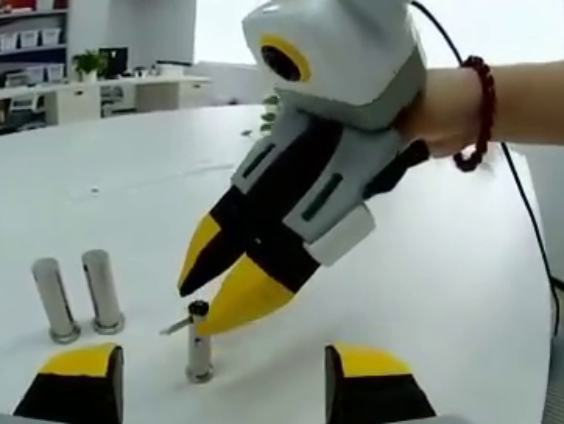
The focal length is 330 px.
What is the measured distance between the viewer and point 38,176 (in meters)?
0.453

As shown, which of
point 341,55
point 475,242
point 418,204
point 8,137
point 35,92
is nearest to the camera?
point 341,55

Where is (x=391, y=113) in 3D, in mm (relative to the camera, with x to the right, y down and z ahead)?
(51, -44, 140)

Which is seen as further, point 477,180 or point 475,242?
point 477,180

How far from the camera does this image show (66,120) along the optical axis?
7.827 feet

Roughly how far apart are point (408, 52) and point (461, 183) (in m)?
0.715

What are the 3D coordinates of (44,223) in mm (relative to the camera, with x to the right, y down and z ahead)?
(-289, 17, 330)

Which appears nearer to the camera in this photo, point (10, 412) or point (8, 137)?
point (10, 412)

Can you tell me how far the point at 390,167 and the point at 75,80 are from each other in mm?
3826

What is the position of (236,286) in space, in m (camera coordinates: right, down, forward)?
(-0.021, 0.036, 0.155)

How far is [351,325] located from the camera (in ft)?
0.880

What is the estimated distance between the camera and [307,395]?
0.199m

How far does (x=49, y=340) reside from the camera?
18.9 centimetres

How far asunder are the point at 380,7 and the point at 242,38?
389.6cm

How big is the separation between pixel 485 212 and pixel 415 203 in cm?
17.7

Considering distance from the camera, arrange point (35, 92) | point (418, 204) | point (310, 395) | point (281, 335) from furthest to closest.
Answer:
point (35, 92), point (418, 204), point (281, 335), point (310, 395)

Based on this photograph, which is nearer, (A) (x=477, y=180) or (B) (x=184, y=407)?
(B) (x=184, y=407)

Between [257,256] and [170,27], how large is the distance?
17.199 feet

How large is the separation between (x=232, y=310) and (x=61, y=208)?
35.0 cm

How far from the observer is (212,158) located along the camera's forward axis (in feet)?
2.085

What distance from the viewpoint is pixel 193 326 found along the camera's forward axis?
17.1 cm

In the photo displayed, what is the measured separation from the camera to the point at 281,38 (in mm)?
124

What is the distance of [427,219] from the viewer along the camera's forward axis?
50.1 centimetres
